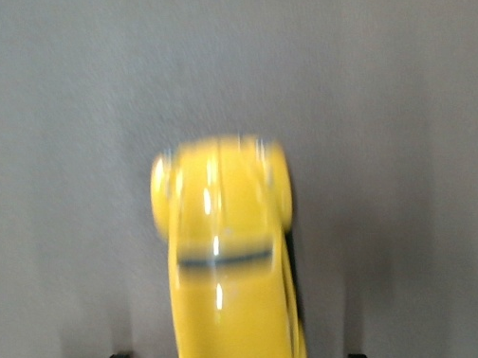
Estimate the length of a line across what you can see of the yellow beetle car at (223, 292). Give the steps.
True size ≈ 4.1 cm
Opposite edges: (171, 300), (293, 282)
Apparent size = √((293 − 171)² + (300 − 282)²) = 123 px
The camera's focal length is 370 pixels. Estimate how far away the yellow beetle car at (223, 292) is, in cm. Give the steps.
Depth = focal length × true size / apparent size = 370 × 4.1 / 123 = 12.3 cm
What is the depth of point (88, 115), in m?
0.137
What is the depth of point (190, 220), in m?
0.116
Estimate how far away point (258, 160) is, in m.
0.123
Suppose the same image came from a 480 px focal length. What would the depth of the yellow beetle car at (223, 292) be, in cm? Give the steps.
Depth = focal length × true size / apparent size = 480 × 4.1 / 123 = 16.0 cm
